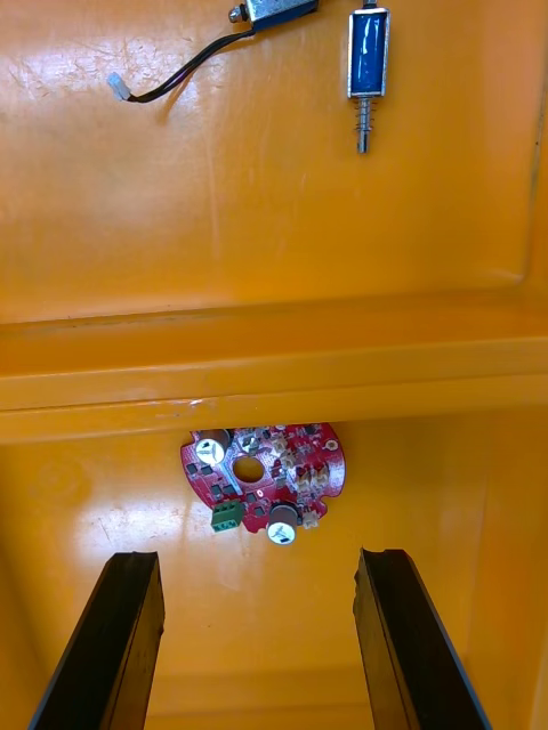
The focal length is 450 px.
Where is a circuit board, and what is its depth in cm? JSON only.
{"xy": [299, 468], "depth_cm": 24.5}
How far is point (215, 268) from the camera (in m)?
0.223
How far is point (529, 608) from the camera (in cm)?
23.0
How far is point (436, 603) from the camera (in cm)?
29.5
